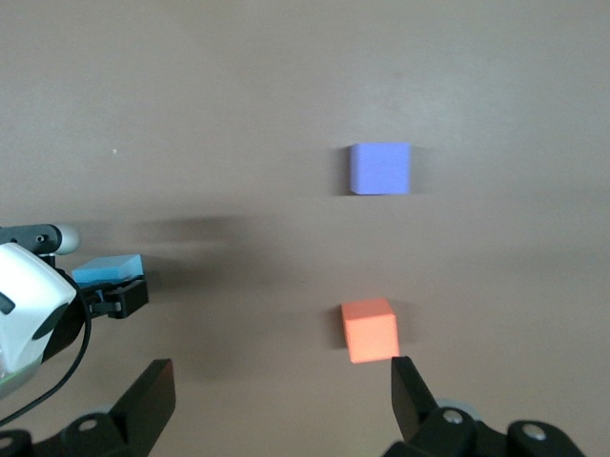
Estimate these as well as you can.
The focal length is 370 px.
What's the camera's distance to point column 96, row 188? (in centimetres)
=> 48.1 centimetres
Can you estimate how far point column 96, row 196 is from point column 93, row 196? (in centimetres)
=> 0.4 centimetres
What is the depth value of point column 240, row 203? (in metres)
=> 0.490 metres
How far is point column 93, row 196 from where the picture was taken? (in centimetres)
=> 48.3 centimetres
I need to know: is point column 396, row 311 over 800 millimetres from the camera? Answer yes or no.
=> no
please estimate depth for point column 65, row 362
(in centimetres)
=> 52.8 centimetres
